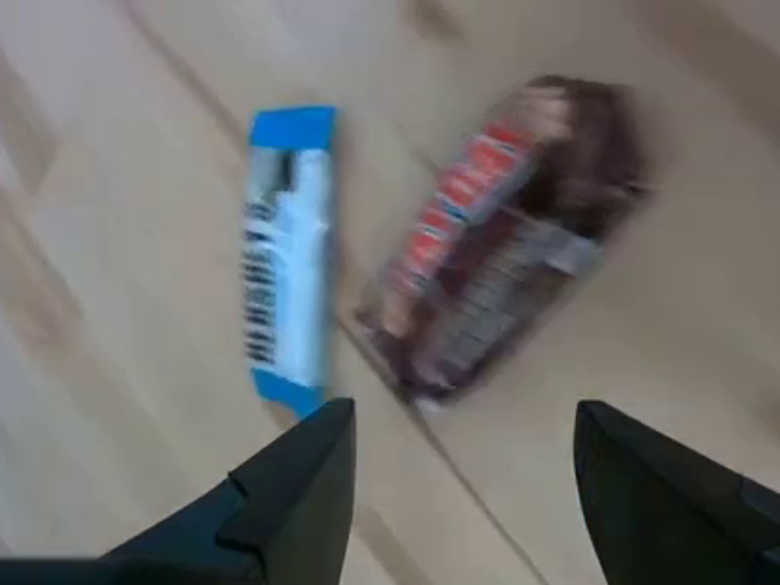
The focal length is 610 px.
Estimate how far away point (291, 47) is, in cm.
18.5
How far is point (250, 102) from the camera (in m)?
0.194
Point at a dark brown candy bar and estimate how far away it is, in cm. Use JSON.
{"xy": [540, 190], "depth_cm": 14.3}
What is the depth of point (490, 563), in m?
0.185
